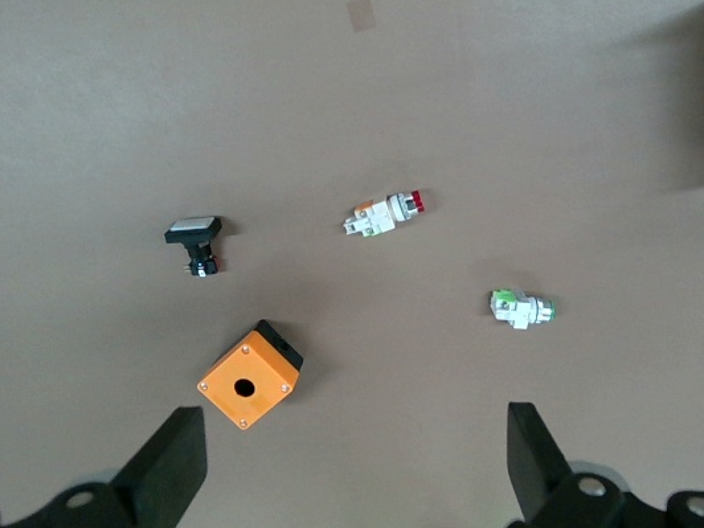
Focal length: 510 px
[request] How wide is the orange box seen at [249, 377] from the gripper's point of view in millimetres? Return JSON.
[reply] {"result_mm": 97}
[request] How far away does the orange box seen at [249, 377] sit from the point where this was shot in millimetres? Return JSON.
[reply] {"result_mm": 534}
